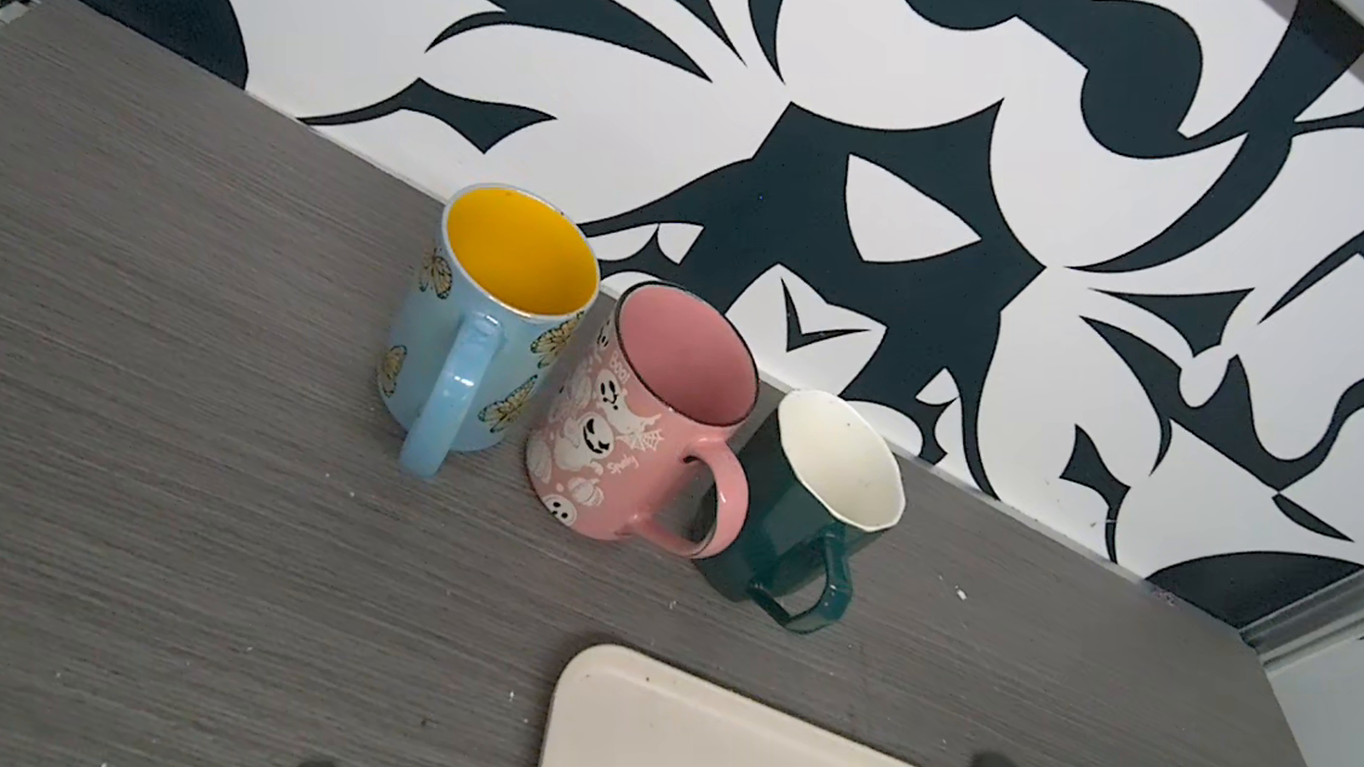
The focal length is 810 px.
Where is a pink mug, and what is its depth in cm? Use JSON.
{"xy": [652, 407], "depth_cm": 38.6}
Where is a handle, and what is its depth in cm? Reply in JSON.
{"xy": [450, 401], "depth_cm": 35.6}
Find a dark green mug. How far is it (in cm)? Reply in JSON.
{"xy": [813, 508], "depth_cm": 41.0}
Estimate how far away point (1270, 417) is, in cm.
67.0
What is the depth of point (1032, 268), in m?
0.61
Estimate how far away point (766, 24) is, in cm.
51.9
